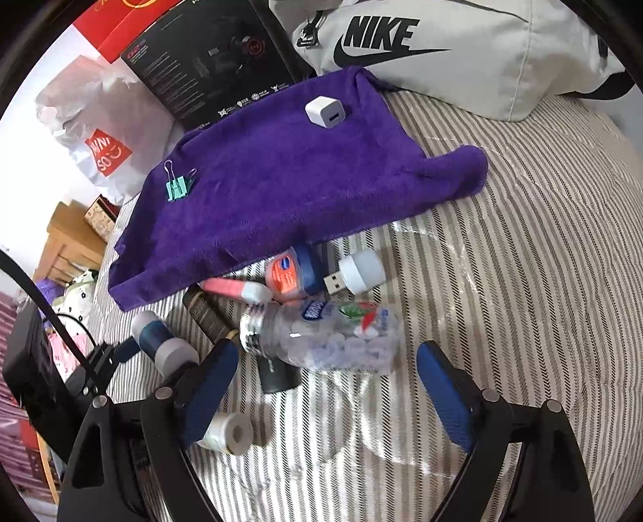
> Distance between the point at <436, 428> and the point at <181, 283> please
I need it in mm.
around 222 mm
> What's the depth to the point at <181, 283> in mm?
around 198 mm
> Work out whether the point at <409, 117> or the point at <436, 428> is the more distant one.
the point at <409, 117>
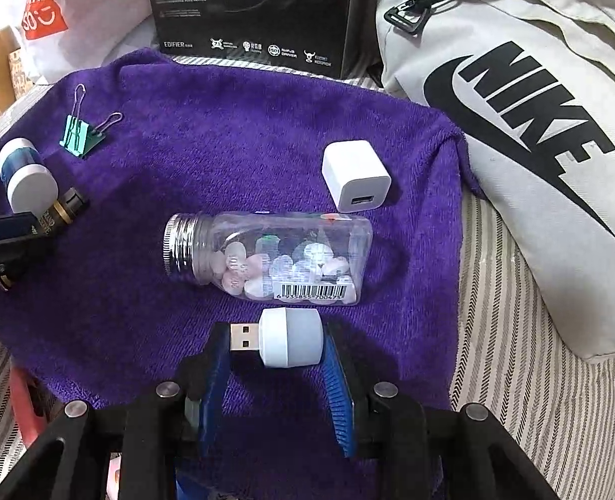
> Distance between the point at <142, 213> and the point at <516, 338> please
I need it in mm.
around 219 mm
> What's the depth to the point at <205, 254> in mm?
around 113 mm
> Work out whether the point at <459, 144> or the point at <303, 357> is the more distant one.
the point at <459, 144>
